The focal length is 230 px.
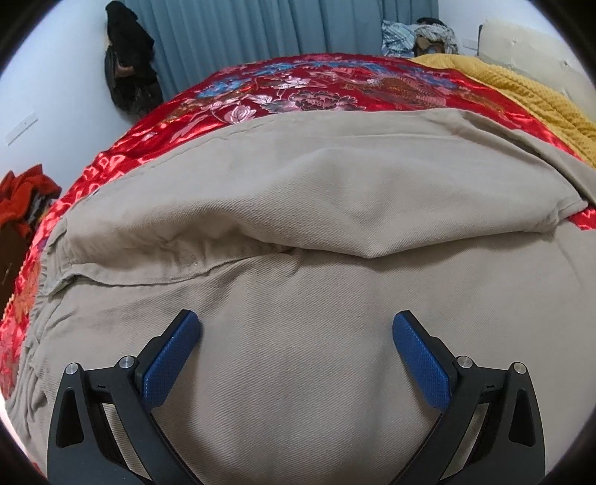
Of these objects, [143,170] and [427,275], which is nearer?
[427,275]

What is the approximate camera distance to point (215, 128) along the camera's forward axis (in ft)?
0.83

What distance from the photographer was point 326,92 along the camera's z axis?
0.31 m

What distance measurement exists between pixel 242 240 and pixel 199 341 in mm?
56

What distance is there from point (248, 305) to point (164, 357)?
4.2 cm

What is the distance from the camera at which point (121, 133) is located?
5.213 feet

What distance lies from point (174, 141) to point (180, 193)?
150 millimetres

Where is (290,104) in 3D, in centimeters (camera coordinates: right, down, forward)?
(-0.6, -20.2, 28.1)

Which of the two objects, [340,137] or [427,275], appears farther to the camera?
[340,137]

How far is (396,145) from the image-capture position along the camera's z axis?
0.595 ft

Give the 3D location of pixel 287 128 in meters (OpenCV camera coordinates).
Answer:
(-0.008, -0.125, 0.219)

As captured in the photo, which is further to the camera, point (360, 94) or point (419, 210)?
point (360, 94)

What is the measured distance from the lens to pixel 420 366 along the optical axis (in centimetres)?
6.5

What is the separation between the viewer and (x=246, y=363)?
78 mm

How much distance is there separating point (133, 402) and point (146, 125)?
0.66 metres

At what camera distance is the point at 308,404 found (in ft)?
0.21

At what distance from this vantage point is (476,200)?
10.0 centimetres

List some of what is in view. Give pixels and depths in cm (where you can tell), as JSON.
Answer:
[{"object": "mustard knit blanket", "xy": [522, 93]}, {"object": "red floral bed cover", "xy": [298, 86], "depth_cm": 35.2}, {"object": "dark bag", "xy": [128, 75]}]
